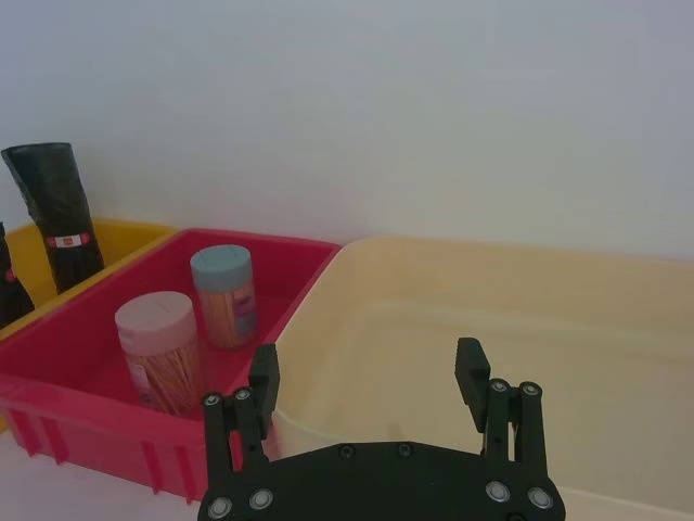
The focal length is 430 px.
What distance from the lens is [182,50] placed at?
38.0cm

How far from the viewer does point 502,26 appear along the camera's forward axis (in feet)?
1.039

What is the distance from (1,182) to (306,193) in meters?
0.359

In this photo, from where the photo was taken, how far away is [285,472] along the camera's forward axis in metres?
0.105

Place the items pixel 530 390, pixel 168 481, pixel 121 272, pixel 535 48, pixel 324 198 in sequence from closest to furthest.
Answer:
pixel 530 390, pixel 168 481, pixel 535 48, pixel 121 272, pixel 324 198

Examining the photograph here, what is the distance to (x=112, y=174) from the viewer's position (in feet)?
1.469

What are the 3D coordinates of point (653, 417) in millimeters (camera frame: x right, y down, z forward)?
(213, 110, 296)

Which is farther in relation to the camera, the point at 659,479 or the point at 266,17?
the point at 266,17

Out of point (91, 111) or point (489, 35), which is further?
point (91, 111)

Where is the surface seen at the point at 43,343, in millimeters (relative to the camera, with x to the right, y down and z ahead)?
(-210, 57, 291)

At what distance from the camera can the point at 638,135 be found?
32.4 cm

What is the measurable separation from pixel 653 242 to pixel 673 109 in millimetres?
106

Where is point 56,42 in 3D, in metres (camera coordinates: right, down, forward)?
(-0.276, -0.205, 0.398)

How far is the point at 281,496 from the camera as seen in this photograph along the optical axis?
0.099 m

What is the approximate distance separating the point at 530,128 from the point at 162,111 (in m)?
0.335

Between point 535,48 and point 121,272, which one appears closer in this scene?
point 535,48

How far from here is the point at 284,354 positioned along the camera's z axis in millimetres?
265

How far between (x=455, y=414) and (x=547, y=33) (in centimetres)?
28.8

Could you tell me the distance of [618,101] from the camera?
318 mm

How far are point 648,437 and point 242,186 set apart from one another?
1.274 ft

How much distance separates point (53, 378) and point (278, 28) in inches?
12.73

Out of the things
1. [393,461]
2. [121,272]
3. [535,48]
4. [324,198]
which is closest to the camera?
[393,461]

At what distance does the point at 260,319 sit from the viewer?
0.401 m
